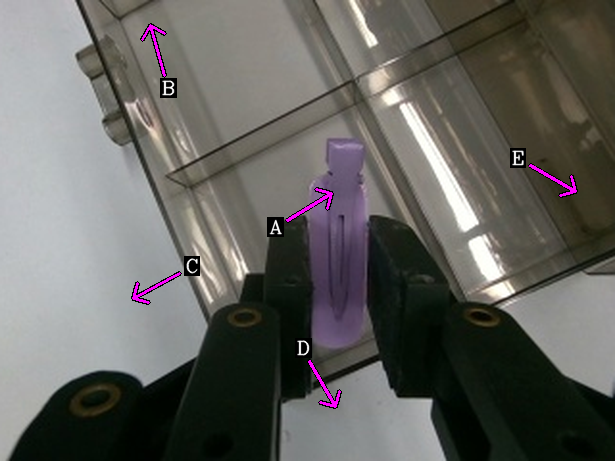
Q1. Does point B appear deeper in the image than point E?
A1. yes

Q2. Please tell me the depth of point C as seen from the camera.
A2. 14.1 cm

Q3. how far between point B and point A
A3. 10.8 cm

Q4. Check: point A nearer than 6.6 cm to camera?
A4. no

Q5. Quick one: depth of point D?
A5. 13.1 cm

